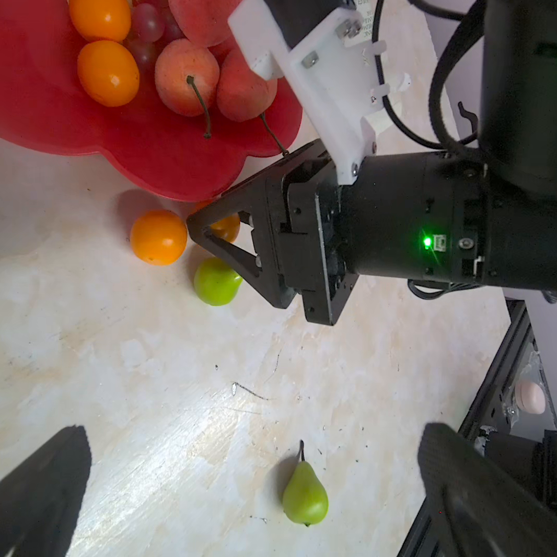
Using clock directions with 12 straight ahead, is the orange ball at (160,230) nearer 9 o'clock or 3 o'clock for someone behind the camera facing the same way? 9 o'clock.
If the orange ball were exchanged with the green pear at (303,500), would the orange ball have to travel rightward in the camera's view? Yes.
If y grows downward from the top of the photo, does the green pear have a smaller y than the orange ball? No.
